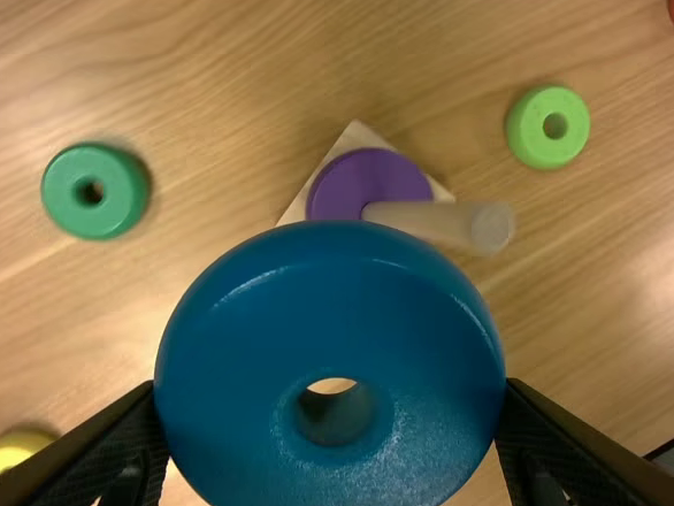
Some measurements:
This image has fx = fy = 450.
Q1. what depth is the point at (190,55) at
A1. 27.3 cm

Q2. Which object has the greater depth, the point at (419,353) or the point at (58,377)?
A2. The point at (58,377)

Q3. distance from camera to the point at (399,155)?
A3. 25.9 cm

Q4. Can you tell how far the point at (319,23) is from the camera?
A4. 28.1 cm

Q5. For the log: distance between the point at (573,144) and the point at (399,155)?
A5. 12.4 cm

